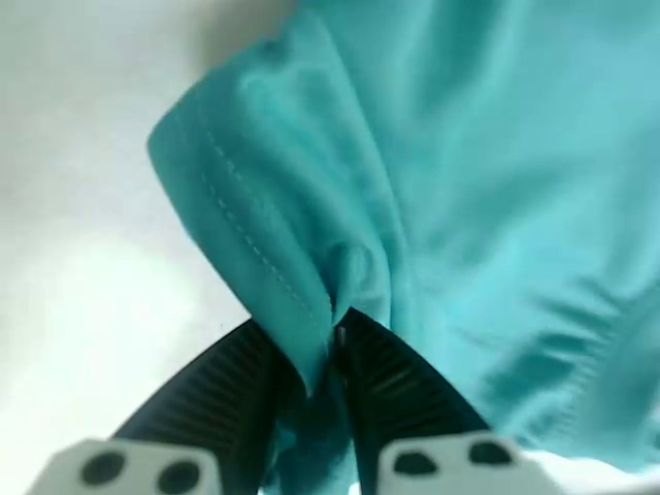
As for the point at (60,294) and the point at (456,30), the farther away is the point at (60,294).
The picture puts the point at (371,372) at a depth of ten centimetres.
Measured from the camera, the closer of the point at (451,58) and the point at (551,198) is the point at (451,58).
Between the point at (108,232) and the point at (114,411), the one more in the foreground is the point at (108,232).
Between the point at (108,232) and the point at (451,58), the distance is ten centimetres.
